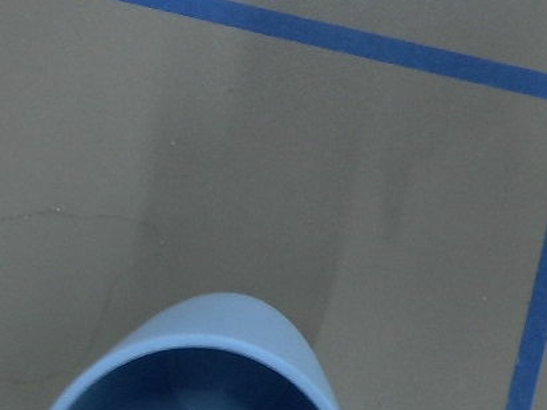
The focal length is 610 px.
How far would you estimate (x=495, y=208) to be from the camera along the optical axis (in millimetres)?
247

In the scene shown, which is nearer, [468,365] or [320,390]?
[320,390]

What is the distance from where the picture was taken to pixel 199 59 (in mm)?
242

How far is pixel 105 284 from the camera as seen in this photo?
250 millimetres

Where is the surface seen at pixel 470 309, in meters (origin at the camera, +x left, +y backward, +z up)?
(-0.079, -0.250, -0.042)

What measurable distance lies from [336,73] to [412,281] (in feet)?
0.29

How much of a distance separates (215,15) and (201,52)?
0.63 inches

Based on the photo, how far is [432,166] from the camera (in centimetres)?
24.6

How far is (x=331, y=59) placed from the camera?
242 mm

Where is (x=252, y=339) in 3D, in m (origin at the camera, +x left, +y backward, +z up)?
(0.005, -0.165, -0.035)

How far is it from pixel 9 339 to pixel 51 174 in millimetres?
69

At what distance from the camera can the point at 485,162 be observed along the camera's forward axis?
0.24m

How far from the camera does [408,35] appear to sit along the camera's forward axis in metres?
0.24

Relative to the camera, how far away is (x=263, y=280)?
250 mm

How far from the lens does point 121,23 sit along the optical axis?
241 mm

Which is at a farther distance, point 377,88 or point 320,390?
point 377,88

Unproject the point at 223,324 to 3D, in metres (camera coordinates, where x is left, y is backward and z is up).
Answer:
(0.014, -0.172, -0.033)

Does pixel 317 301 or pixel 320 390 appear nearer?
pixel 320 390

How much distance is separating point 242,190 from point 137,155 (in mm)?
44

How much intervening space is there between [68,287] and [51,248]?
0.02m
